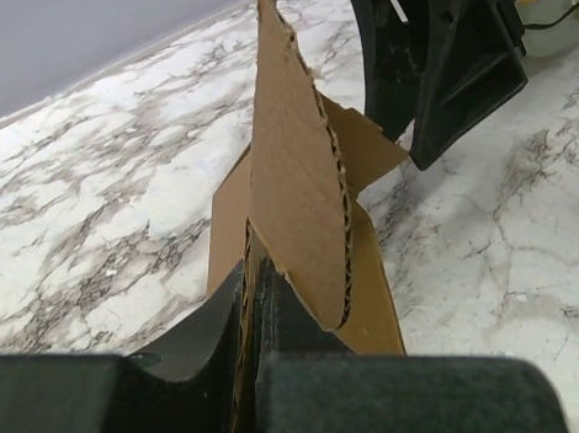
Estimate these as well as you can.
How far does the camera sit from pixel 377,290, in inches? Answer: 11.7
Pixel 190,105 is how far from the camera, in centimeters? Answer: 54.1
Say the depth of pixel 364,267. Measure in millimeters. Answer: 307
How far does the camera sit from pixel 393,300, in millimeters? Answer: 316
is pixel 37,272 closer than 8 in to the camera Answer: nope
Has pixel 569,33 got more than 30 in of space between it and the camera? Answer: nope
